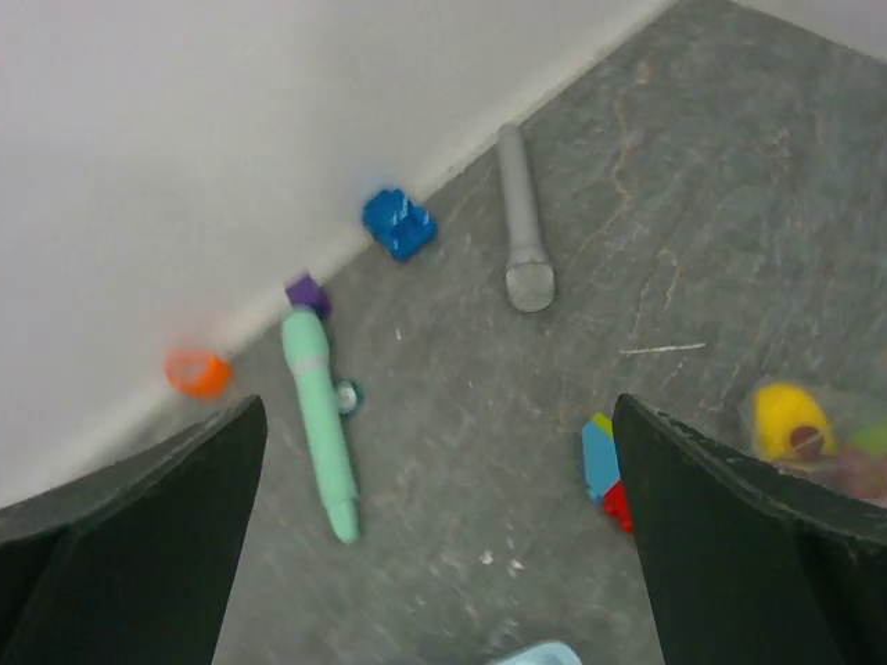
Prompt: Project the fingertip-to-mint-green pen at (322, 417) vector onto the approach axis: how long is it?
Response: ~8.4 inches

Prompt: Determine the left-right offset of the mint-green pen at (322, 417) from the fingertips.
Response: 4.4 inches to the left

